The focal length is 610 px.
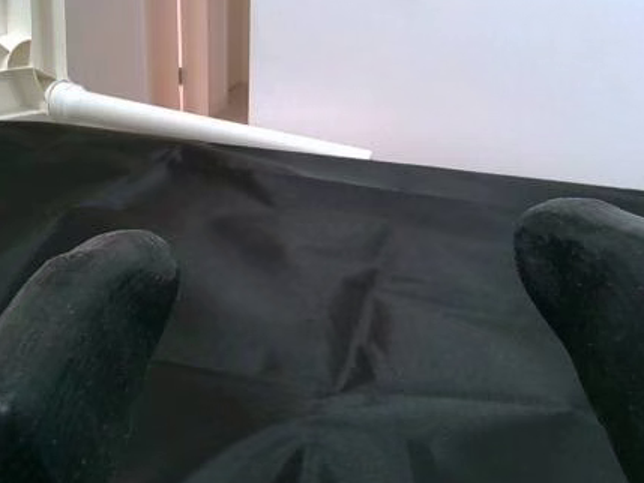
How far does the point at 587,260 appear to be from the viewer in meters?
0.08

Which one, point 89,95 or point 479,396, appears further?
point 89,95

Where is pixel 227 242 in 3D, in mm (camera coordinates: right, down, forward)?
(-65, 0, 413)

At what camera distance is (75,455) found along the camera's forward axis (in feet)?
0.22

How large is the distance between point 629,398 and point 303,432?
0.21 metres

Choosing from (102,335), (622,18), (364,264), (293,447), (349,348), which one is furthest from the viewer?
(622,18)

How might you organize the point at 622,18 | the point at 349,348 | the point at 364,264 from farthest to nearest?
the point at 622,18, the point at 364,264, the point at 349,348

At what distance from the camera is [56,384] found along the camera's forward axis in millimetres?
63

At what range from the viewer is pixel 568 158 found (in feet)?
2.17

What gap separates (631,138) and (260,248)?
448 millimetres

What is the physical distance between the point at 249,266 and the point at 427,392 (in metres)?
0.14

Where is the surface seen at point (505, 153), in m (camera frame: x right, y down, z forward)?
(0.200, -0.098, 0.670)

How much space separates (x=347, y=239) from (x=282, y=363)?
0.14 m

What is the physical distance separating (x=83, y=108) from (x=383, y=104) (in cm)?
33.6

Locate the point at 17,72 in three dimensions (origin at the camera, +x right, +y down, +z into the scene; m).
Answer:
(-0.326, -0.180, 0.621)

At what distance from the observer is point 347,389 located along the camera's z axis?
30.1cm

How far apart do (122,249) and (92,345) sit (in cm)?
2.0

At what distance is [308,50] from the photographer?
66.0 cm

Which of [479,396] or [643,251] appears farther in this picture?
[479,396]

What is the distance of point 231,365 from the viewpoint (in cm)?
30.5

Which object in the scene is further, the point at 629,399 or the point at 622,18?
the point at 622,18

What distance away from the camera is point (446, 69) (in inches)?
25.39

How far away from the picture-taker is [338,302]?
0.36m
